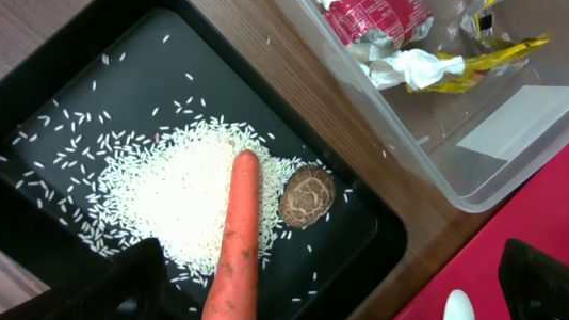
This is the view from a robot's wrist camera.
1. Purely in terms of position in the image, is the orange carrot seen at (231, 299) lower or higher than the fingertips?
lower
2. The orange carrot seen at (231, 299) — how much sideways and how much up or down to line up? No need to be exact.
left: 7 cm and down: 14 cm
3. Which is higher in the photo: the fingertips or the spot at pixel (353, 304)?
the fingertips
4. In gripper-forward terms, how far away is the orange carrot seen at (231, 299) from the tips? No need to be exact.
9 cm
